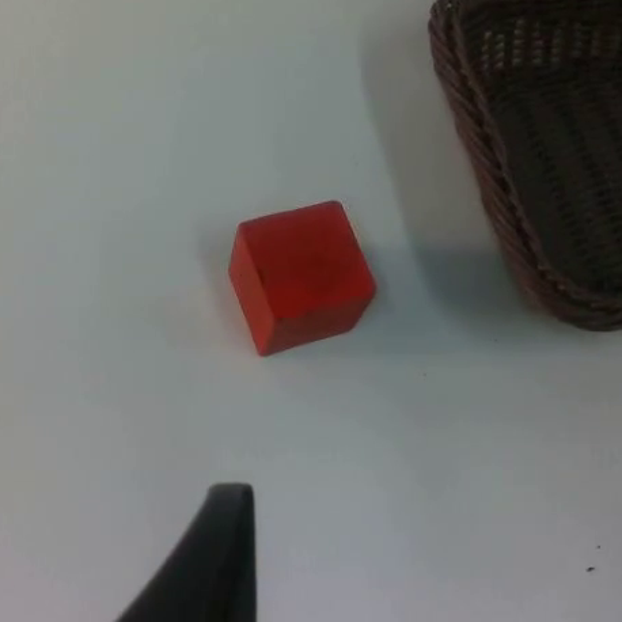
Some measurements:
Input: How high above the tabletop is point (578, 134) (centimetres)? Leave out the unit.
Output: 1.5
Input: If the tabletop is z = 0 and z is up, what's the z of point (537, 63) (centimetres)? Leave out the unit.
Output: 2.4
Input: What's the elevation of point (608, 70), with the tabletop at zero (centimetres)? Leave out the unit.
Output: 1.8
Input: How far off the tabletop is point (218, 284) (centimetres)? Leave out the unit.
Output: 0.0
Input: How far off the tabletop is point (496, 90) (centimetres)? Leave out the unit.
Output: 1.7
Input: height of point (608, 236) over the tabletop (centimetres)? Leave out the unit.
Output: 1.6
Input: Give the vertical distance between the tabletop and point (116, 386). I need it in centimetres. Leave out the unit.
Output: 0.0
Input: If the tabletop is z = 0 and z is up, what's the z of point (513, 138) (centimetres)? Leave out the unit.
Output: 1.6
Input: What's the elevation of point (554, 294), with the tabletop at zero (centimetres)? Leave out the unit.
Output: 6.2
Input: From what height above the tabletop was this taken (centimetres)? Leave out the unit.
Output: 36.8
